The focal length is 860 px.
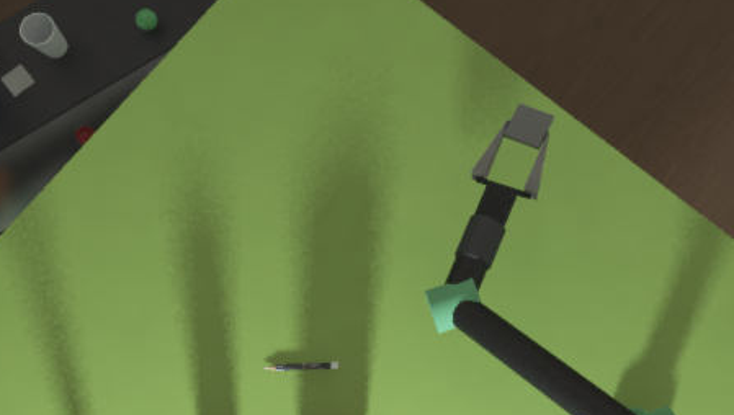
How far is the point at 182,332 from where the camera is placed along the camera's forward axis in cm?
142.7

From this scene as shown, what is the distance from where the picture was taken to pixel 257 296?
1431mm

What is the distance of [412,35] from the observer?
4.993 ft

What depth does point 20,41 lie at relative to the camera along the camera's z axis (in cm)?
191.3

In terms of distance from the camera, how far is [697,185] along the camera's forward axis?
233.8 cm

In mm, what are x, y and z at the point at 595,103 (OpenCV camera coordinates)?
(651, -296, 2421)

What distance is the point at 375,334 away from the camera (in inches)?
55.06

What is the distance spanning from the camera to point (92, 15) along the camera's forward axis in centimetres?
191.5

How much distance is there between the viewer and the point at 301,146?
1.489 m

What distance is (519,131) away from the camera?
135.0 centimetres
